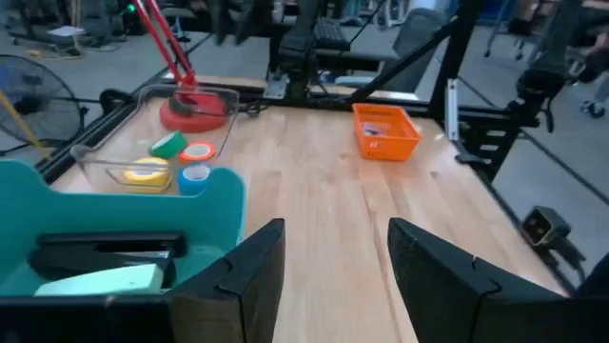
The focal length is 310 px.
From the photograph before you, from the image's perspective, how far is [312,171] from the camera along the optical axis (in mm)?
554

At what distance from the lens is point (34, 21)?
370.9cm

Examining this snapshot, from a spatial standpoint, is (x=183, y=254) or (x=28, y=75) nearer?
(x=183, y=254)

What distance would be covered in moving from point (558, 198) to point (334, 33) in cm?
193.3

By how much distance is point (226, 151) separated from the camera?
0.58m

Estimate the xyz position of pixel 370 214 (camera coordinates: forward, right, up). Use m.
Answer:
(0.472, 0.097, -0.062)

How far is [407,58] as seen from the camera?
2.365 feet

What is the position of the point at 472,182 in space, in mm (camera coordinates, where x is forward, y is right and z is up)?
(568, 307, -15)

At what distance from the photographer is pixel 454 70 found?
0.72 m

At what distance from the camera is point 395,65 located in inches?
28.83

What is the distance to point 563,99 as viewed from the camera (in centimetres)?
362.9

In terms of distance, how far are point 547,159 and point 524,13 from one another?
3498 millimetres

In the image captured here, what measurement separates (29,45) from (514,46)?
683.2cm

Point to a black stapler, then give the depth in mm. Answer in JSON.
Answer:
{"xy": [106, 250], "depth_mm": 344}

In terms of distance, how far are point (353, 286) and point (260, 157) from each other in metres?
0.30

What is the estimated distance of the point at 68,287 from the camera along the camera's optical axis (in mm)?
282

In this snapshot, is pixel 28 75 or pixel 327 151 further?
pixel 28 75

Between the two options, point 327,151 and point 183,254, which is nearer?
point 183,254
